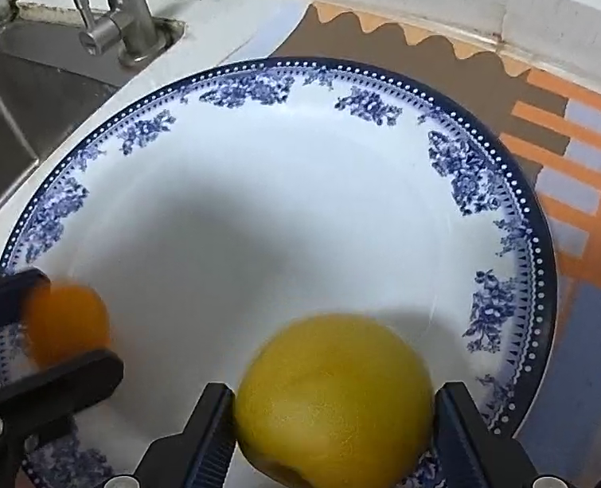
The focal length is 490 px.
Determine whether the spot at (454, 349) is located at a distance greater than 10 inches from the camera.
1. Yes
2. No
2
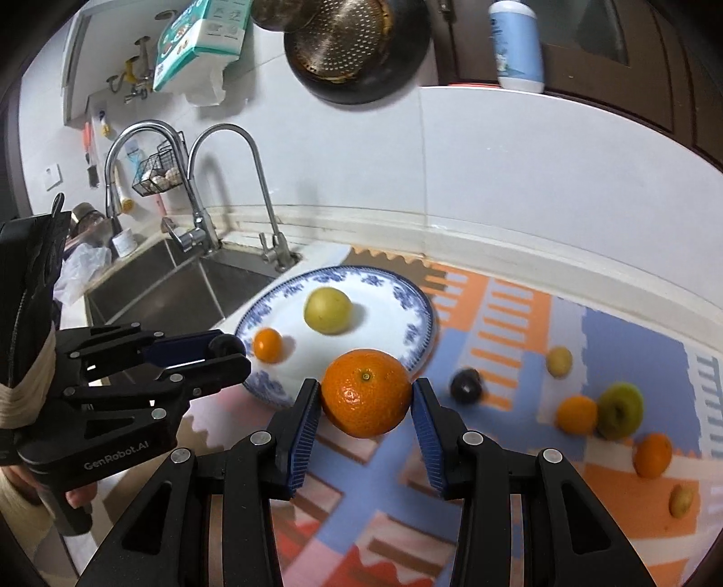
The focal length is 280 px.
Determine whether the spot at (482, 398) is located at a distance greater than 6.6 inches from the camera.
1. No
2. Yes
2
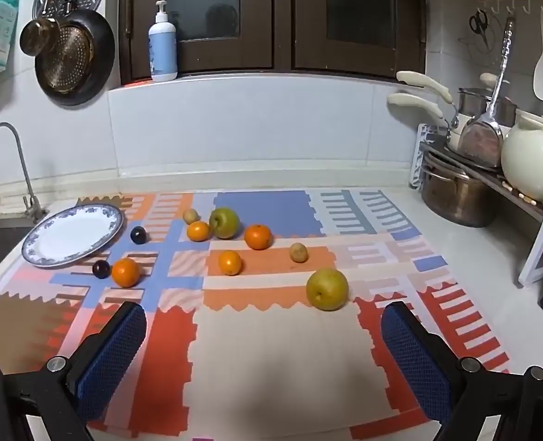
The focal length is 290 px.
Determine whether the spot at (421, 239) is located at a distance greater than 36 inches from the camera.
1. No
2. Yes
1
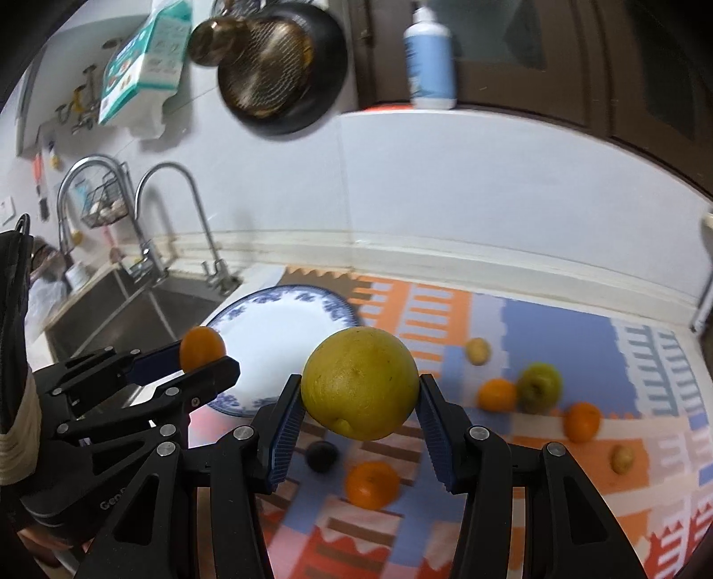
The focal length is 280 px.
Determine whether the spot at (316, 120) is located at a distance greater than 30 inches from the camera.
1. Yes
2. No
2
